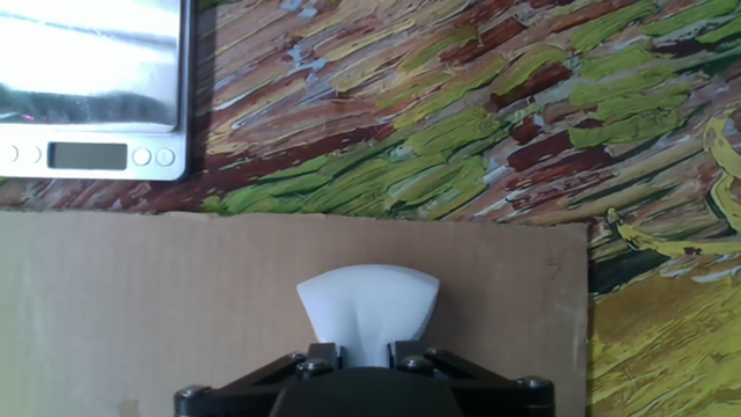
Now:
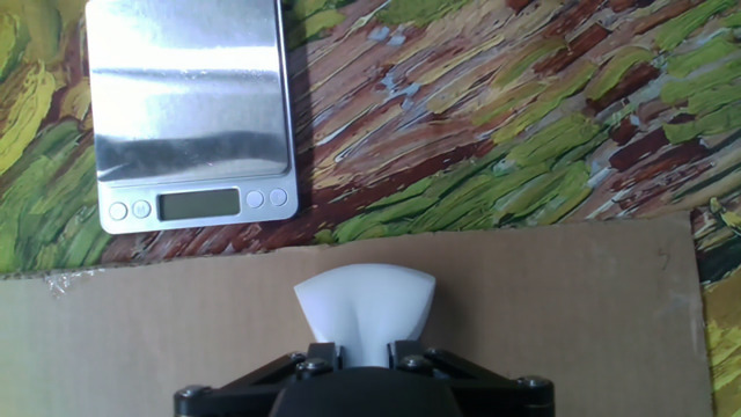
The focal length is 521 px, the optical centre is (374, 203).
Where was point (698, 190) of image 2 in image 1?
[597, 199]
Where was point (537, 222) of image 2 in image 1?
[429, 213]
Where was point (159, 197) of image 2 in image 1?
[50, 144]
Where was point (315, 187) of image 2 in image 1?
[208, 152]
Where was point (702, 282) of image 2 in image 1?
[590, 293]
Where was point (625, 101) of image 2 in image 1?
[531, 100]
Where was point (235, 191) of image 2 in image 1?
[124, 147]
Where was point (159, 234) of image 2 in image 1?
[51, 182]
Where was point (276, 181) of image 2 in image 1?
[165, 140]
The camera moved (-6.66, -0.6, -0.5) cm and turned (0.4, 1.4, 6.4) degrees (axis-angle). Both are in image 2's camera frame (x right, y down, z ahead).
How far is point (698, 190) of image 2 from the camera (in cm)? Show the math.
Match in image 1: (597, 199)
Lens distortion: small
Corrected for the turn = (597, 199) rotated by (-0.4, -1.4, -6.4) degrees = (580, 179)
Parallax in x = 580 - 698 = -118 px
Pixels from centre = 580 - 374 = 206 px
Depth = (focal length · move right - pixels from centre · move ahead) / parallax = (521 · (-6.66) - 206 · (-0.5)) / (-118) = (-3469.86 - (-103)) / (-118) = -3366.86 / (-118) = 28.5 cm
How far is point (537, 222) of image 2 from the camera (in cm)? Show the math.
Match in image 1: (429, 213)
Lens distortion: small
Corrected for the turn = (429, 213) rotated by (-0.4, -1.4, -6.4) degrees = (417, 211)
Parallax in x = 417 - 537 = -120 px
Pixels from centre = 417 - 374 = 43 px
Depth = (focal length · move right - pixels from centre · move ahead) / parallax = (521 · (-6.66) - 43 · (-0.5)) / (-120) = (-3469.86 - (-21.5)) / (-120) = -3448.36 / (-120) = 28.7 cm
